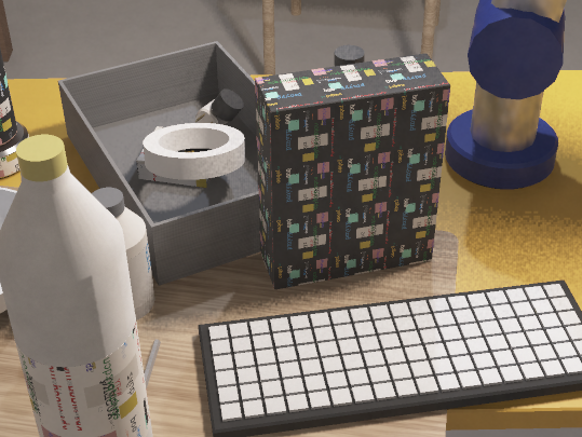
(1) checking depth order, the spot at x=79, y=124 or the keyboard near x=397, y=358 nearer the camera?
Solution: keyboard near x=397, y=358
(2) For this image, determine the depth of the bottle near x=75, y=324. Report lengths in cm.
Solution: 68.3
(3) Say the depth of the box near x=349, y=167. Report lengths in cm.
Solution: 92.4
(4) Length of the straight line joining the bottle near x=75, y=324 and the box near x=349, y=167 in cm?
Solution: 33.4
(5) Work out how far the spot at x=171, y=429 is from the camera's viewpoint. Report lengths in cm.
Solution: 85.9
